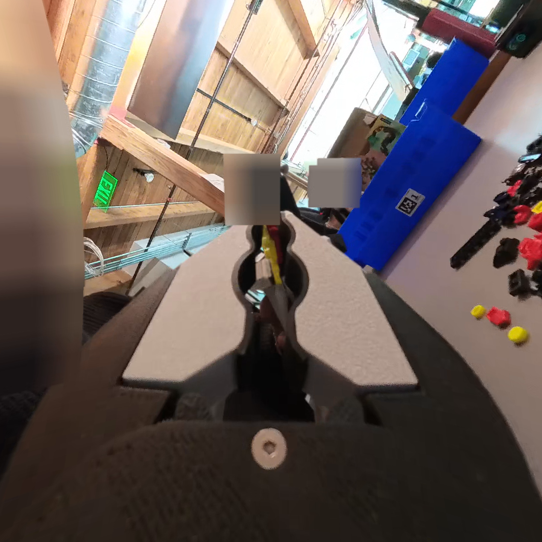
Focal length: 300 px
camera to the build located at <271, 249> distance pls Answer: 141 mm or so.
Give me the direct distance from the build located at <271, 249> to the point at <111, 279>. Answer: The distance is about 5019 mm.
How far is the point at <385, 311> from me, looking through this camera? Answer: About 82 mm.
